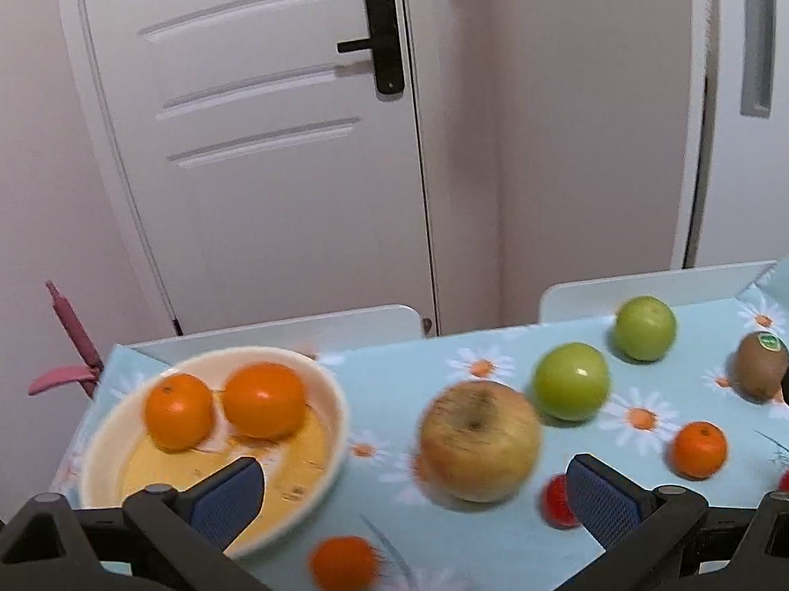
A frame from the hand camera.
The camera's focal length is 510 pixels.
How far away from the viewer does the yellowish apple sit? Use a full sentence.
The camera is separated from the yellowish apple by 27 centimetres.
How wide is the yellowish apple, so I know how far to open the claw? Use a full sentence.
To grasp the yellowish apple, the gripper must open about 7 centimetres.
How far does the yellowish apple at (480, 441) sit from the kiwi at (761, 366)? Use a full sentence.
The real-world distance between the kiwi and the yellowish apple is approximately 24 centimetres.
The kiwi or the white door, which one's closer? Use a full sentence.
Of the white door and the kiwi, the one in front from the camera's view is the kiwi.
